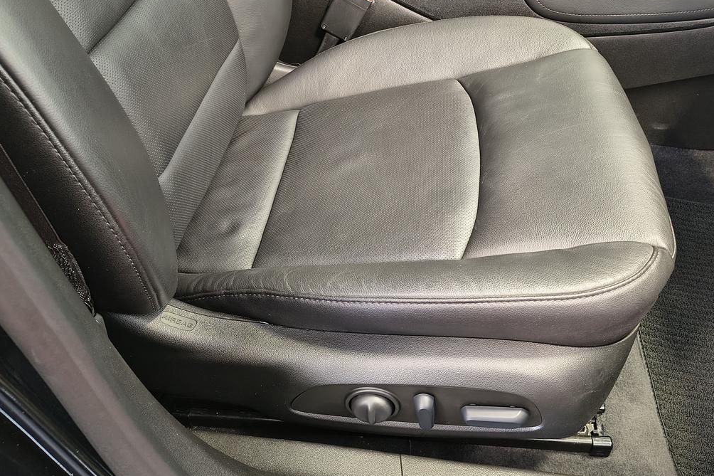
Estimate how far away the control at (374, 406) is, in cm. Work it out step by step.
Edge pixels: (346, 405), (397, 405)
Real span ≈ 5.5 cm
Span in the image = 397 - 346 = 51 px
Focal length ≈ 630 px
Depth = focal length * real span / span in the image = 630 * 5.5 / 51 = 67.9 cm
